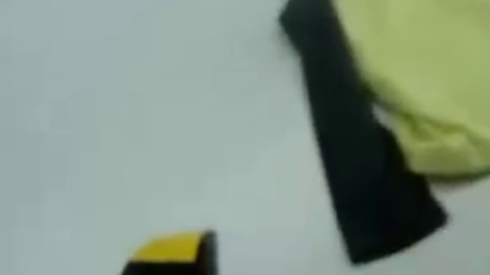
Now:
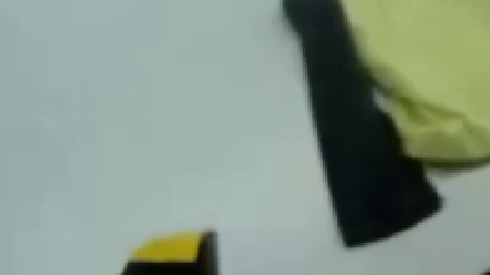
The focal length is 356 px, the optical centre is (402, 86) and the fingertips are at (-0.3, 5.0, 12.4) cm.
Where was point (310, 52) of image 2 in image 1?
[309, 68]
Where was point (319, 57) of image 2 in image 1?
[317, 73]
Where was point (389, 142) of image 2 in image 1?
[392, 158]
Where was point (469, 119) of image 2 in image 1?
[471, 131]
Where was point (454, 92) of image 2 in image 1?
[454, 104]
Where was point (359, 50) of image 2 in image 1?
[357, 64]
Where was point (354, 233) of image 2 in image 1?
[360, 250]
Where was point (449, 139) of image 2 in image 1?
[452, 153]
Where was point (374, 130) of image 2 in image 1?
[376, 146]
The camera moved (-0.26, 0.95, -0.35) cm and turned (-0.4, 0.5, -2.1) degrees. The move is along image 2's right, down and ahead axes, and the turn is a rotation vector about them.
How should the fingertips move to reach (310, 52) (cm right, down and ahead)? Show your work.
Same point in image 1: (309, 68)
Lens distortion: small
Without the rotation = (309, 68) rotated by (0.4, -0.5, 2.1) degrees = (306, 62)
Disparity in y = 62 - 52 = 10 px
Pixels from centre = 62 - 86 = -24 px
Depth = (focal length · move down - pixels from centre · move ahead) / disparity = (356 · 0.95 - (-24) · (-0.35)) / 10 = (338.2 - 8.4) / 10 = 329.8 / 10 = 33.0 cm
Right of the camera ≈ -8.8 cm
Down from the camera ≈ -3.3 cm
Offset = (right, down, depth) - fingertips = (-8.8, -3.3, 33.0) - (-0.3, 5.0, 12.4) = (-8.5, -8.3, 20.6) cm
Between the fingers? no
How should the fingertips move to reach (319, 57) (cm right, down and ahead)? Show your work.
Same point in image 1: (317, 73)
Lens distortion: small
Without the rotation = (317, 73) rotated by (0.4, -0.5, 2.1) degrees = (314, 67)
Disparity in y = 67 - 57 = 10 px
Pixels from centre = 67 - 86 = -19 px
Depth = (focal length · move down - pixels from centre · move ahead) / disparity = (356 · 0.95 - (-19) · (-0.35)) / 10 = (338.2 - 6.65) / 10 = 331.55 / 10 = 33.2 cm
Right of the camera ≈ -8.0 cm
Down from the camera ≈ -2.8 cm
Offset = (right, down, depth) - fingertips = (-8.0, -2.8, 33.2) - (-0.3, 5.0, 12.4) = (-7.7, -7.8, 20.8) cm
Between the fingers? no
